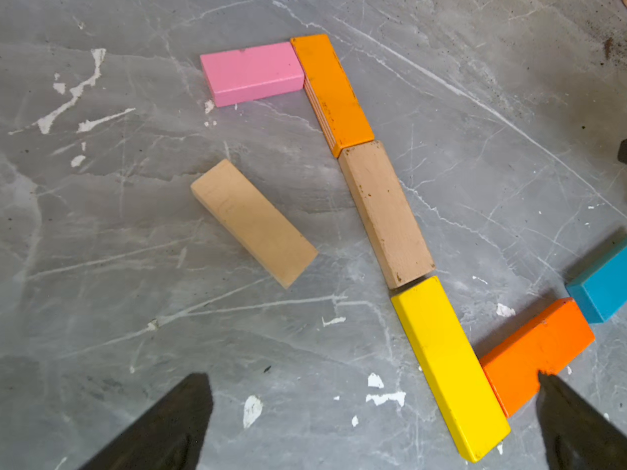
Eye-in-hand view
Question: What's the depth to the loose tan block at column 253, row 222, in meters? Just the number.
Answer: 0.194

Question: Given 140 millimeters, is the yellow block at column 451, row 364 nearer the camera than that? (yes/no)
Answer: No

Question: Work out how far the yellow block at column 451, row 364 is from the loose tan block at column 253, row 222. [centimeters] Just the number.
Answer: 13.4

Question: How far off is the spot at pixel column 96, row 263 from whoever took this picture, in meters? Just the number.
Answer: 0.191

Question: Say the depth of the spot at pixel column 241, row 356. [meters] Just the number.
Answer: 0.189

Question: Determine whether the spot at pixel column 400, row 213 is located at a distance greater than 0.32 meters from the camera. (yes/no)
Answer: No

